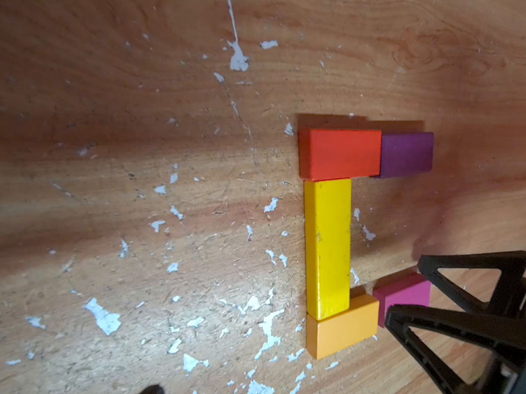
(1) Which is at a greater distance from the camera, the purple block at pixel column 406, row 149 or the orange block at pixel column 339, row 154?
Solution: The purple block
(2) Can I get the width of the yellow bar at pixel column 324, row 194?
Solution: 1.2 inches
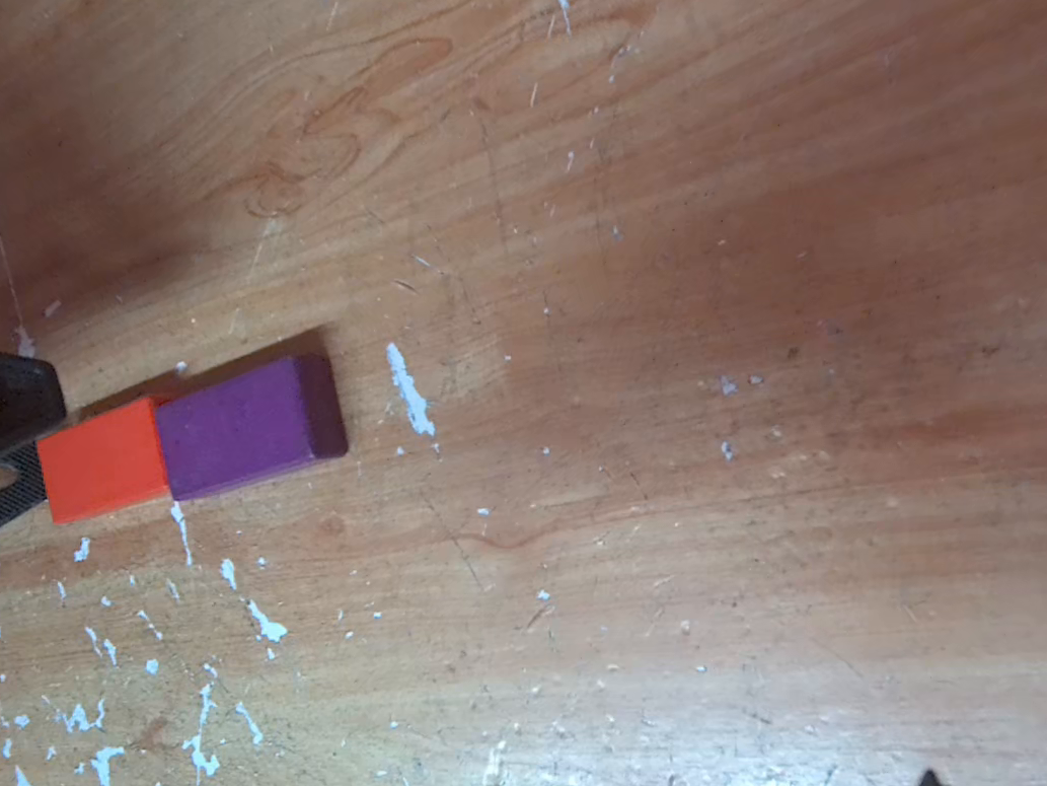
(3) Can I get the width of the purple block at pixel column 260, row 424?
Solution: 1.1 inches
